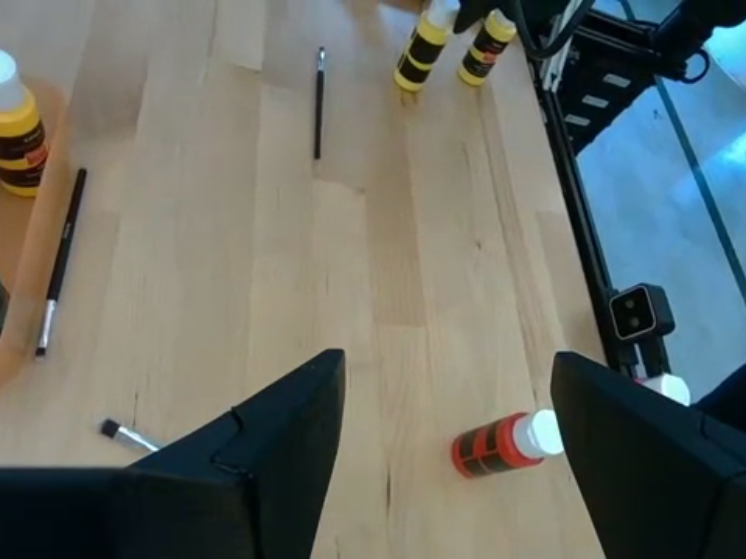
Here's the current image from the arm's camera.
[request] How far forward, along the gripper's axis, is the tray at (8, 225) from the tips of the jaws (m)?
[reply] 0.222
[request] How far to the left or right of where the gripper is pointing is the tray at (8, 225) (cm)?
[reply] left 26.8
